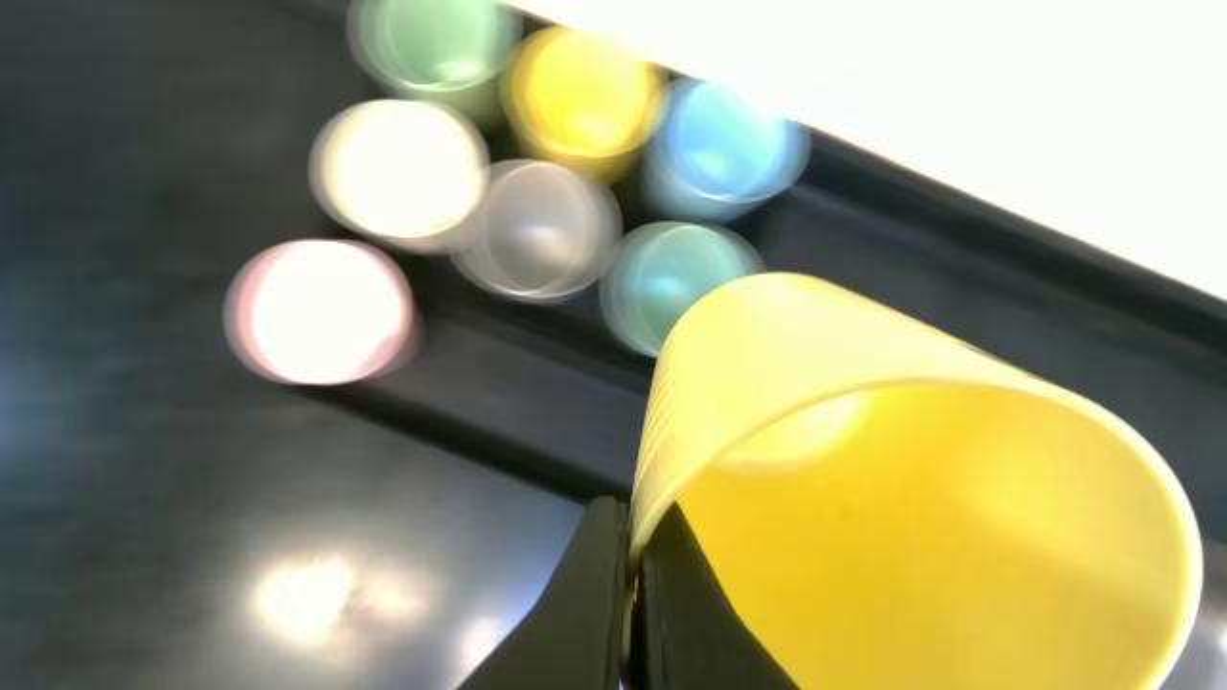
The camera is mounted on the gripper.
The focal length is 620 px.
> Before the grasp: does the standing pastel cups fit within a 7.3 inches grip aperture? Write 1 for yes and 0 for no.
1
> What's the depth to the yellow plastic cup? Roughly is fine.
Roughly 6 inches.
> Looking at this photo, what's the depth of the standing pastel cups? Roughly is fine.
Roughly 13 inches.
